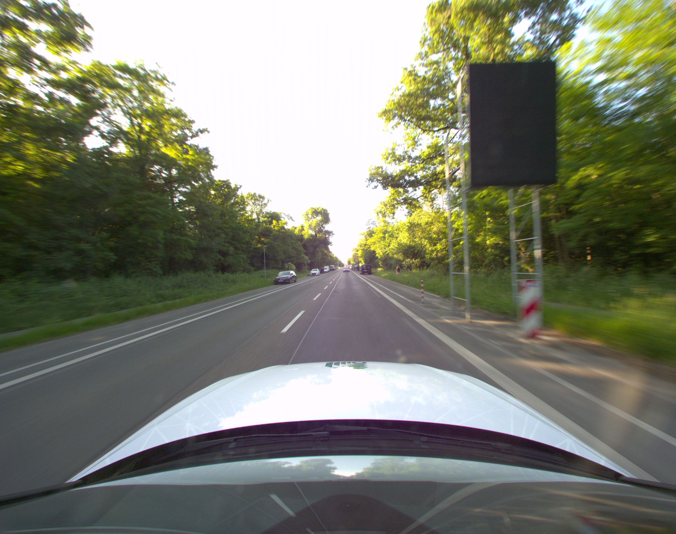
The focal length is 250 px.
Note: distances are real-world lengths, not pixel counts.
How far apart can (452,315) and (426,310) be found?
1.22 m

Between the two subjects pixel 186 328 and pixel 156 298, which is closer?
pixel 186 328

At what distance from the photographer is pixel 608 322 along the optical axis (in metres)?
4.82

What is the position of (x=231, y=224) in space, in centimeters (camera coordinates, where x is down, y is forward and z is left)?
(-534, 3327, 1460)

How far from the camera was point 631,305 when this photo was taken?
471cm

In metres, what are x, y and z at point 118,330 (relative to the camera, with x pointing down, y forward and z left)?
(1.94, 7.67, 6.81)

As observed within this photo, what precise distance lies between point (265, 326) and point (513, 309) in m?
7.24

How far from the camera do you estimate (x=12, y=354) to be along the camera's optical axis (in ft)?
18.7

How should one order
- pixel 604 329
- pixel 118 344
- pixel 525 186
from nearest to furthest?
pixel 604 329 < pixel 118 344 < pixel 525 186

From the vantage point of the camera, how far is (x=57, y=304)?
11.3 m

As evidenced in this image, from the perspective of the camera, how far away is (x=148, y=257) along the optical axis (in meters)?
19.0

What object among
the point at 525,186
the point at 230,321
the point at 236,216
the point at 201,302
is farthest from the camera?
the point at 236,216

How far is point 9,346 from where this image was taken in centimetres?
626

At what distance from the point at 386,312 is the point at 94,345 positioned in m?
7.65

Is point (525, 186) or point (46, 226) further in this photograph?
point (46, 226)

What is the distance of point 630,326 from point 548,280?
7561 mm

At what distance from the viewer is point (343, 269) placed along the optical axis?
243ft

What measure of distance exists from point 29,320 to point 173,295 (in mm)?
7778

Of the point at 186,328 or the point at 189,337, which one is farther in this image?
the point at 186,328

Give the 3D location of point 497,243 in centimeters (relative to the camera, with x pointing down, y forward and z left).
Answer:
(-171, 2003, -1224)

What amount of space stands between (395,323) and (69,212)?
79.3 feet

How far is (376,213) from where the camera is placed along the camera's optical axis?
2846 centimetres

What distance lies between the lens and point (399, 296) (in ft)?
42.1
